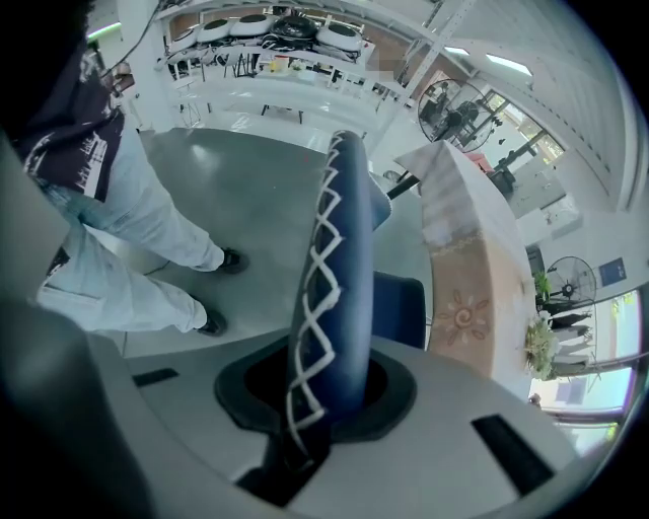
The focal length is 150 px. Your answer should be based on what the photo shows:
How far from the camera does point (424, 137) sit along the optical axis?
2858mm

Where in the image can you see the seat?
(402,309)

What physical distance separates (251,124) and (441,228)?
2.197 m

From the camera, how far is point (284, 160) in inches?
42.30

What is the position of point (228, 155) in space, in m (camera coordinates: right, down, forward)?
(-0.743, -0.770, 0.967)

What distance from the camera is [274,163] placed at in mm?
1042

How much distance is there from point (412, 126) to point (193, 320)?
5066 mm

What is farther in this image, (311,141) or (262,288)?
(311,141)

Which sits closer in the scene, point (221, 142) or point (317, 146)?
point (221, 142)

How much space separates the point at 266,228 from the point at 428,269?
1299mm

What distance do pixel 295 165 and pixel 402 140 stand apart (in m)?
2.683

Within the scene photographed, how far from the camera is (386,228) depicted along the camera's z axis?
3.732ft

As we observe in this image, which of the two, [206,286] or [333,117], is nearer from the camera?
[206,286]

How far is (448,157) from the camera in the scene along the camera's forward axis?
1.100 ft

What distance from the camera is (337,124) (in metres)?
1.739

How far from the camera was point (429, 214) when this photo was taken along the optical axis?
39.6 centimetres

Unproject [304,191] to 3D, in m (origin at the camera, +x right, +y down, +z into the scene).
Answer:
(-0.128, -0.440, 1.032)

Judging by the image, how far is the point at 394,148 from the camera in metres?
2.185
